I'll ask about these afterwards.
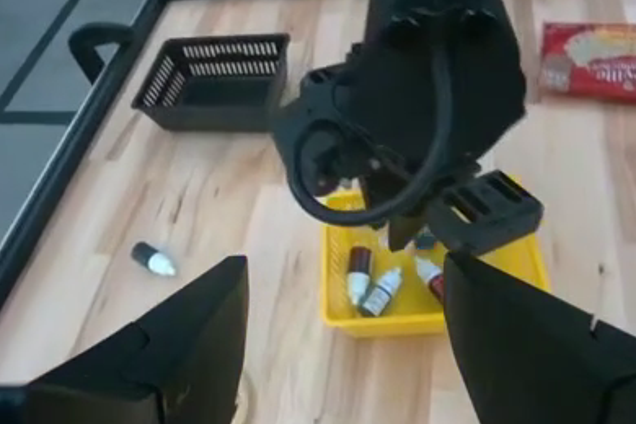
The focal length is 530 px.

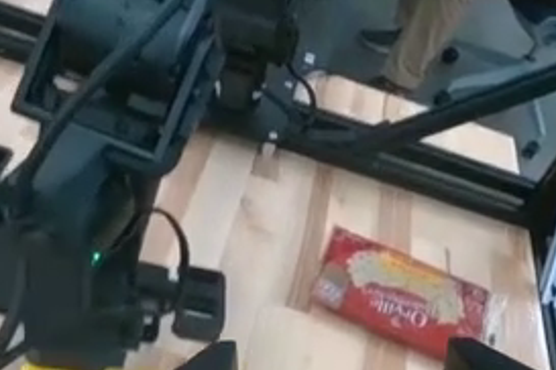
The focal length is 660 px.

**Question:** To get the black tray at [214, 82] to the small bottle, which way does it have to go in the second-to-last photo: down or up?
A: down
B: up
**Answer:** A

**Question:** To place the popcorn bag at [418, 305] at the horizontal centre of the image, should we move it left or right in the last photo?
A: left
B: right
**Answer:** A

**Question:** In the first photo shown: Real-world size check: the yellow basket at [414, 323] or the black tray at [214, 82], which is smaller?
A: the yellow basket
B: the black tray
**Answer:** A

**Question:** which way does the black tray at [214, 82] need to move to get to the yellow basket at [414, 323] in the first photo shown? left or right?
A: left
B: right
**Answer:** B

